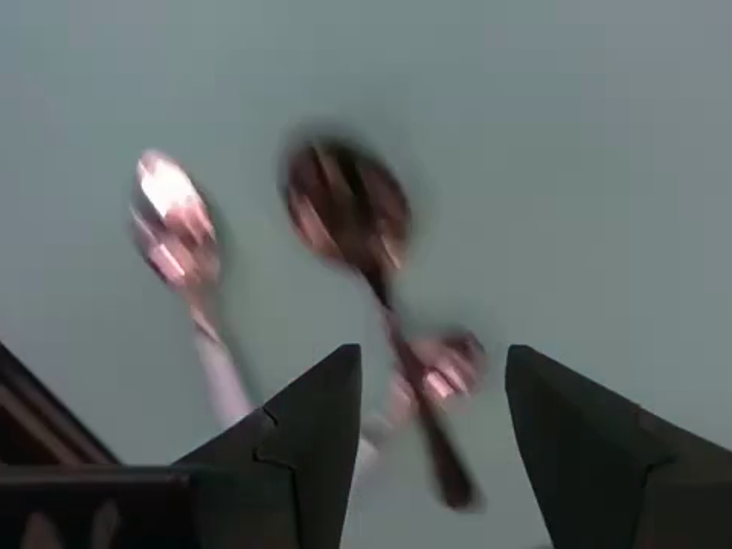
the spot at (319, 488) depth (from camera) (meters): 0.069
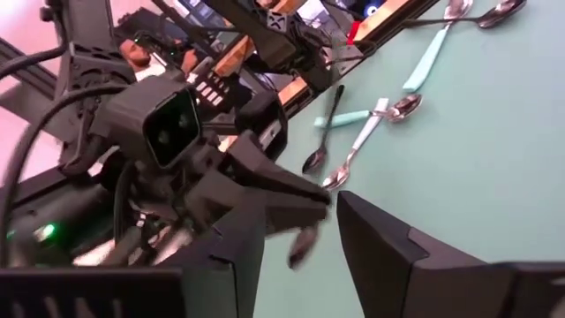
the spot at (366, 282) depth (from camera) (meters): 0.082
